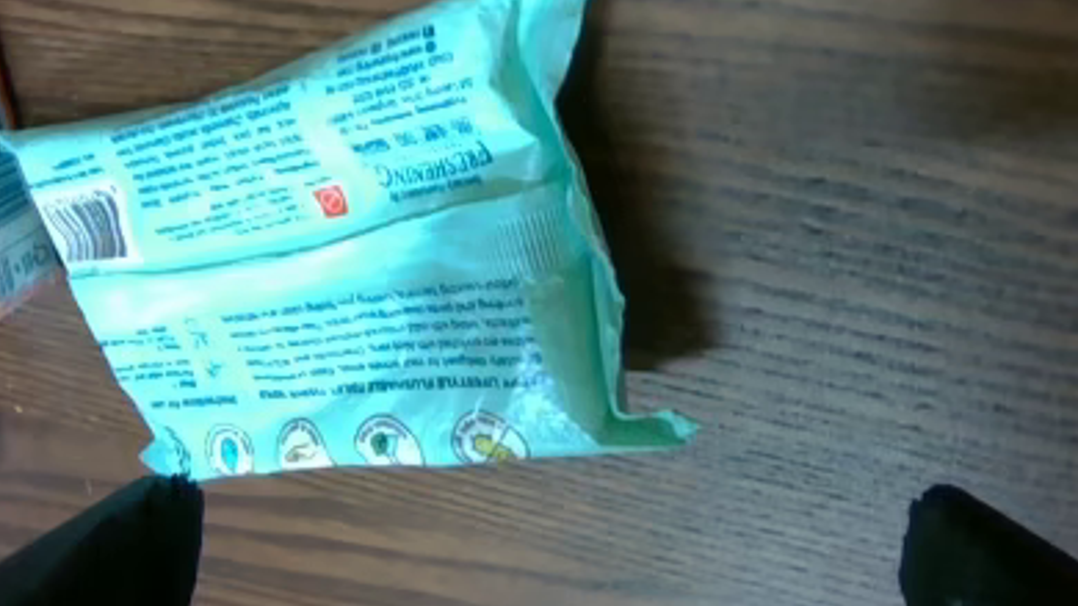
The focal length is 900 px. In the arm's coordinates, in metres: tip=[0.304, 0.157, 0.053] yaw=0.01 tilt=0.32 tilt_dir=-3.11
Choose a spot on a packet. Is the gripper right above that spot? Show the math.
Packet: pixel (327, 231)
Going straight down, the gripper lands at: (676, 262)
Gap right in the image ≈ -0.053 m
Gap up in the image ≈ 0.007 m
Image right, in the arm's axes = (cos(yaw), sin(yaw)) = (cos(0.01), sin(0.01)) = (1.000, 0.010)
Image up, in the arm's axes = (-sin(yaw), cos(yaw)) = (-0.010, 1.000)
Move = gap right · image right + gap up · image up = -0.053 · (1.000, 0.010) + 0.007 · (-0.010, 1.000) = (-0.053, 0.006) m
Target = tip + move = (0.304, 0.157) + (-0.053, 0.006) = (0.251, 0.163) m
Length of the move = √((-0.053)² + 0.006²) = 0.053 m
Lined up (within 0.02 m)? 0.053 ≥ 0.02, so no
